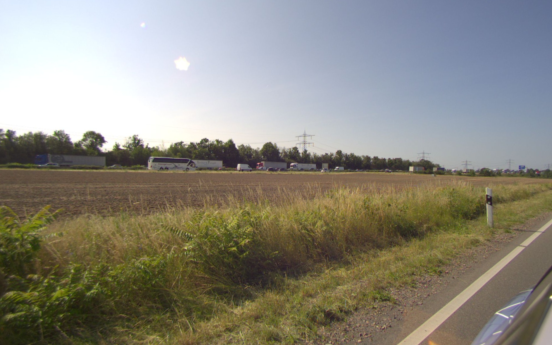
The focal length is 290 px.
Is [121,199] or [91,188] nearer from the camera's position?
[121,199]

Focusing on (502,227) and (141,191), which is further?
(141,191)

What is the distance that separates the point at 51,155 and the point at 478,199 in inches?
3804

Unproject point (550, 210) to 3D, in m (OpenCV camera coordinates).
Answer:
(11.06, 1.48, 11.86)

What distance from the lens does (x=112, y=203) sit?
1113 cm

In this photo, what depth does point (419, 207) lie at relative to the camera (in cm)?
870

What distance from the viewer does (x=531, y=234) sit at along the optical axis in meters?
7.17

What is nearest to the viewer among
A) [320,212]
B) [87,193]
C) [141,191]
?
[320,212]

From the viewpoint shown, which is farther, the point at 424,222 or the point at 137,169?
the point at 137,169

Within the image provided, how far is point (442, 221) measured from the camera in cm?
865

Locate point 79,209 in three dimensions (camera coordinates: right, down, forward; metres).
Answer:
(-6.35, 1.15, 9.33)

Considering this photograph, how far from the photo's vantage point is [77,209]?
9226mm

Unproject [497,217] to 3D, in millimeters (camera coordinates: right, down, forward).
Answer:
(7706, 1515, 10213)

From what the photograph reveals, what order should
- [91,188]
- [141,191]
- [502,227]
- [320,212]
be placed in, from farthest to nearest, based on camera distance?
[91,188] > [141,191] > [502,227] > [320,212]

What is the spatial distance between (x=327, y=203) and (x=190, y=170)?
244ft

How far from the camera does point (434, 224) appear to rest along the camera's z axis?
8.51m

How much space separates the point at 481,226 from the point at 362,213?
414 centimetres

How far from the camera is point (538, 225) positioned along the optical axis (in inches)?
335

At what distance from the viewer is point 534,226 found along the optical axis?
8.37 m

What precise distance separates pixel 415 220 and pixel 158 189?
1593 cm

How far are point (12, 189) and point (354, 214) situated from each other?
18134 mm

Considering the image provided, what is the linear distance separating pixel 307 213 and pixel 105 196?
1082cm

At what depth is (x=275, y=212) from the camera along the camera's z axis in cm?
702
